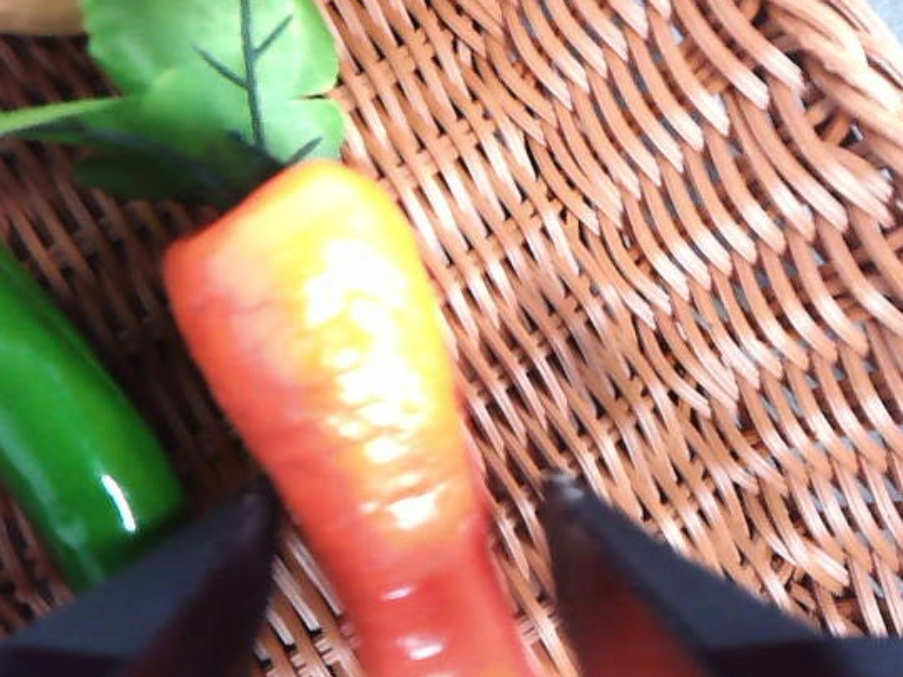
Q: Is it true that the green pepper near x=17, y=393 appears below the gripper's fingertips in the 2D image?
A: No.
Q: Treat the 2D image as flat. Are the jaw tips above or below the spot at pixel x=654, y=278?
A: The jaw tips appear below the spot at pixel x=654, y=278 in the 2D image.
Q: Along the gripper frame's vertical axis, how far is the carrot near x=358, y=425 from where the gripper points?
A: A correction of 18 millimeters up.
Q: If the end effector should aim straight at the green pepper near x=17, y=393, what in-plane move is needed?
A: Translate 61 millimeters to the left and 23 millimeters up.
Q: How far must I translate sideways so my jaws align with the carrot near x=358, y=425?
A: Approximately 8 millimeters to the left.
